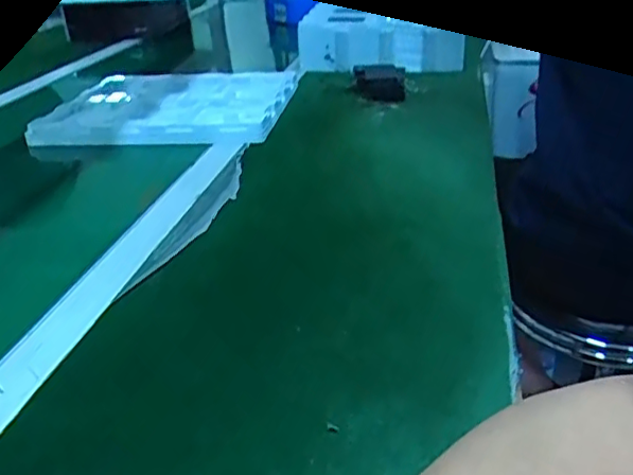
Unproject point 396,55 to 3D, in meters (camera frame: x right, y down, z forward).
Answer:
(0.134, -0.307, 1.090)

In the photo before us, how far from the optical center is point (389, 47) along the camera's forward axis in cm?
109.3

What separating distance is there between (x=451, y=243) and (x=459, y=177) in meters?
0.24

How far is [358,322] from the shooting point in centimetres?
45.7

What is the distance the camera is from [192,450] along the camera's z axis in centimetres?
36.9

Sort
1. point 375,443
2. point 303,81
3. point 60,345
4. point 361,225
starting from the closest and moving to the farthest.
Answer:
1. point 375,443
2. point 60,345
3. point 361,225
4. point 303,81

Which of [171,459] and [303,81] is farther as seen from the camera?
[303,81]

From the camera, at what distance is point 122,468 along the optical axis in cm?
35.6

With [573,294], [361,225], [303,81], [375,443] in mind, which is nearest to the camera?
[375,443]

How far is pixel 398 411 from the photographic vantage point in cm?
37.7

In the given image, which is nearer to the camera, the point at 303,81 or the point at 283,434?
the point at 283,434

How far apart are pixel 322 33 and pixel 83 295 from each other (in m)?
0.75

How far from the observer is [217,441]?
1.225 feet

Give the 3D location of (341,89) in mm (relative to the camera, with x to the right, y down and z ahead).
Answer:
(39, -224, 979)

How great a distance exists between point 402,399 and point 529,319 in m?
0.60

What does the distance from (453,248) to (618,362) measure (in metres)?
0.52

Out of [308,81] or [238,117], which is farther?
[308,81]

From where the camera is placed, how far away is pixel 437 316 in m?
0.46

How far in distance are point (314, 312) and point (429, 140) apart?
406mm

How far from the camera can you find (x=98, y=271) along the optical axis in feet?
1.78

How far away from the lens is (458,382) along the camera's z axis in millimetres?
397

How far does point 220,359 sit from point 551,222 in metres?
0.63

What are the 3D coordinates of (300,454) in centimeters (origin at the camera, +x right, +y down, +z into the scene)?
(-0.9, 11.9, 35.5)
